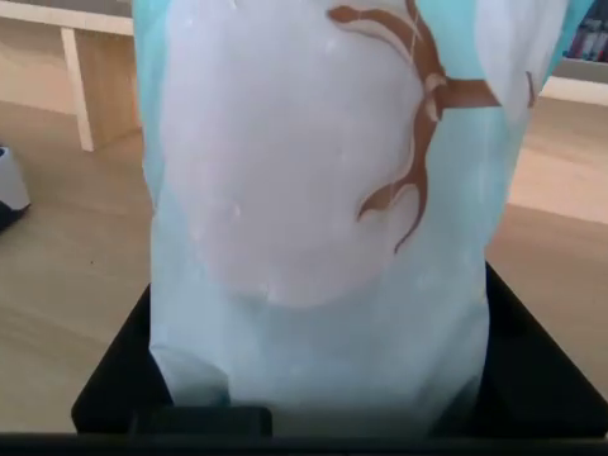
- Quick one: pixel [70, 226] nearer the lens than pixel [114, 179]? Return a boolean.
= true
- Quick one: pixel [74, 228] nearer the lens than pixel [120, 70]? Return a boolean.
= true
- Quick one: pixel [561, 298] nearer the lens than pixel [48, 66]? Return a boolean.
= true
